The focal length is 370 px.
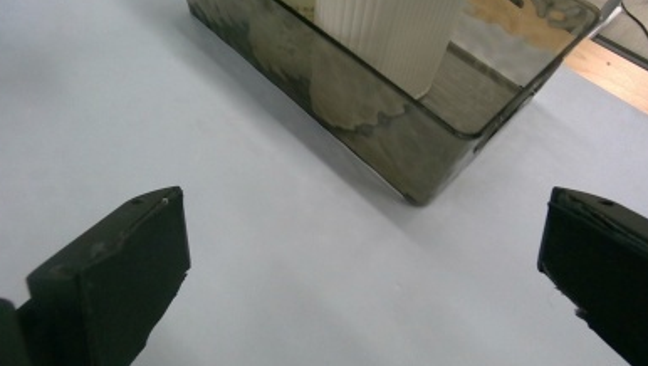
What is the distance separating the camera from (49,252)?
204 millimetres

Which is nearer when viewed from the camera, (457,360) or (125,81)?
(457,360)

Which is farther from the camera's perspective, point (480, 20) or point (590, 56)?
point (590, 56)

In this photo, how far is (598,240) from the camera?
0.072 meters

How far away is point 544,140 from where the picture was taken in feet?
0.866

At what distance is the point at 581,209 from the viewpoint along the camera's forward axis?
0.251 ft

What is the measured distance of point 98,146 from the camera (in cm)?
24.0

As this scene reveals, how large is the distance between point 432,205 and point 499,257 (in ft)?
0.163

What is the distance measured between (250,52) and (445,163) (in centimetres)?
16.8

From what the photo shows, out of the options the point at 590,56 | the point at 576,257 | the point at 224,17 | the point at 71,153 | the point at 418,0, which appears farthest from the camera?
the point at 590,56

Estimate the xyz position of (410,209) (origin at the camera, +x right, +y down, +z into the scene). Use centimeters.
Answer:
(5.5, 1.6, 23.0)

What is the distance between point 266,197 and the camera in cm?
22.8

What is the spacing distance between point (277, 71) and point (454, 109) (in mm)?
134

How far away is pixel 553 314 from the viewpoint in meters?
0.203

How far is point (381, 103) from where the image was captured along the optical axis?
18.9cm

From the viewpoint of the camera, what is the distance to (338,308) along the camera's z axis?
7.81 inches

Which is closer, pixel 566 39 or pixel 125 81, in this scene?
pixel 566 39

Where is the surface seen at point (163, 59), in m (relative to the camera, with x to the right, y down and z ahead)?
(-0.124, -0.095, 0.281)

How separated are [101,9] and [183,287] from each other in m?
0.254

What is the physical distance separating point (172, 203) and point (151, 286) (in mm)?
18

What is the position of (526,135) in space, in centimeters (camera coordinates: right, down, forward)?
(14.9, -3.5, 26.5)

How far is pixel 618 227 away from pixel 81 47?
34.4cm

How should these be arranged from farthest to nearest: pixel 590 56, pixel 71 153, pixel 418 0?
1. pixel 590 56
2. pixel 71 153
3. pixel 418 0
